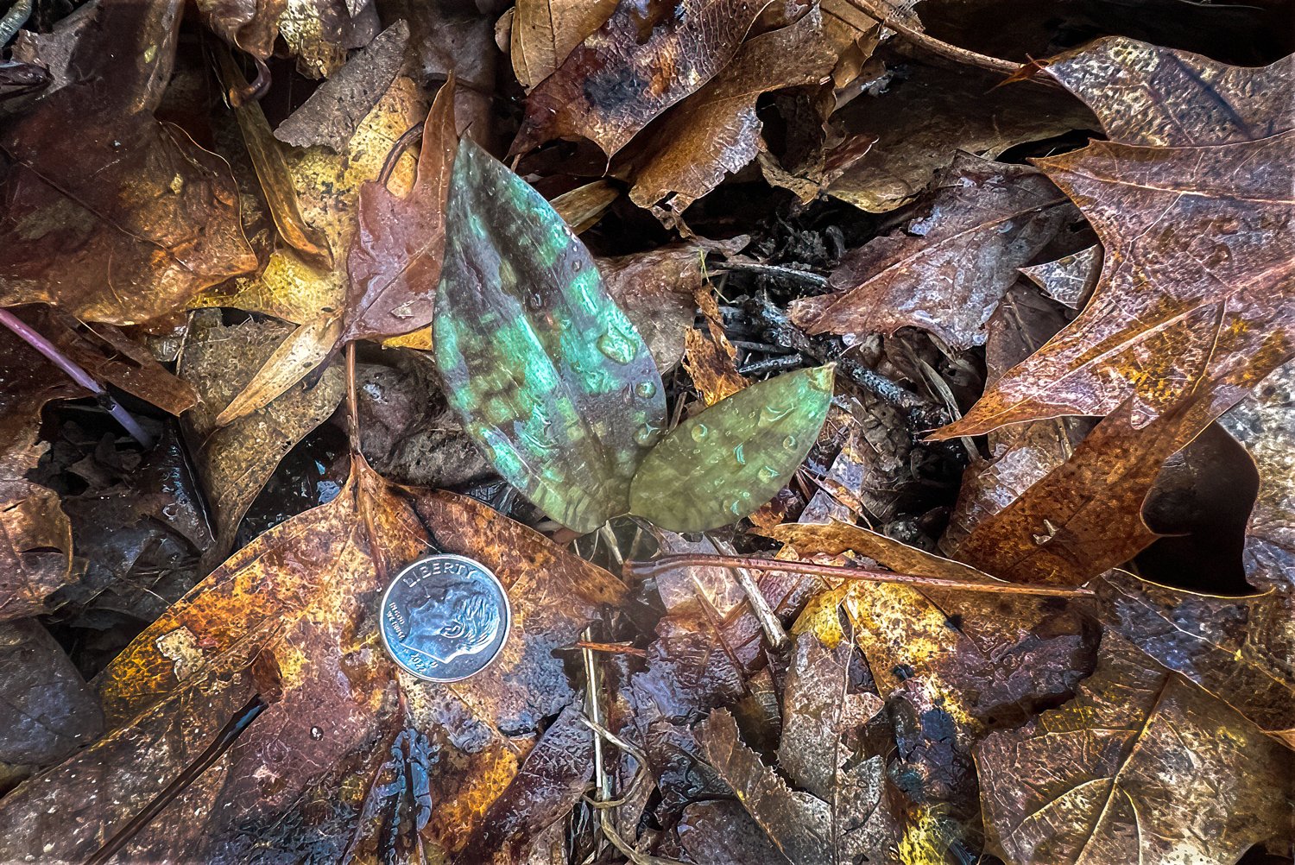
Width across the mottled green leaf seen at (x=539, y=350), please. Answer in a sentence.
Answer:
The physical width of the mottled green leaf seen at (x=539, y=350) comes out to 24 millimeters.
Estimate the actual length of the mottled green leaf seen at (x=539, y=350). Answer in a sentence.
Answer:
The longest measurement of the mottled green leaf seen at (x=539, y=350) is around 51 millimeters.
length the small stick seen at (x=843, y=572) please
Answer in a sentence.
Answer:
The estimated length of the small stick seen at (x=843, y=572) is 67 millimeters.
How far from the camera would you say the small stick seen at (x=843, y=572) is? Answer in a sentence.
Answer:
The photo places the small stick seen at (x=843, y=572) at a depth of 122 millimeters.
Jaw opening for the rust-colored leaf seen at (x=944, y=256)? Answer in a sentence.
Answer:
For the rust-colored leaf seen at (x=944, y=256), the width is 20 millimeters.
